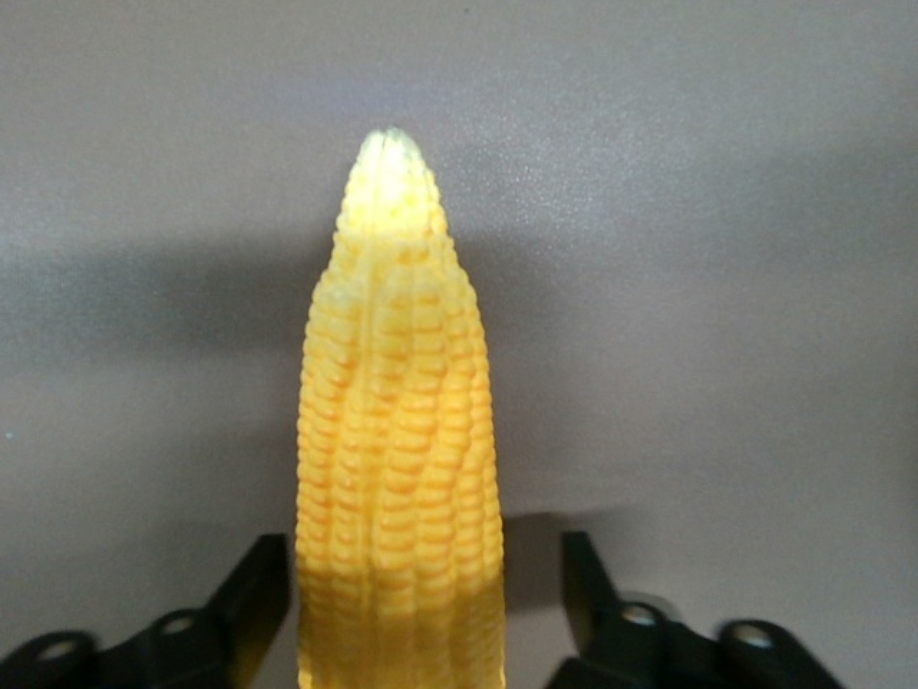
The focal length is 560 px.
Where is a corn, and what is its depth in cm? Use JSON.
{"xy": [399, 538], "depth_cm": 11.7}
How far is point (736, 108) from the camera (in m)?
0.136
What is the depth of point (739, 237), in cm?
14.3
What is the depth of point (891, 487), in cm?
15.9
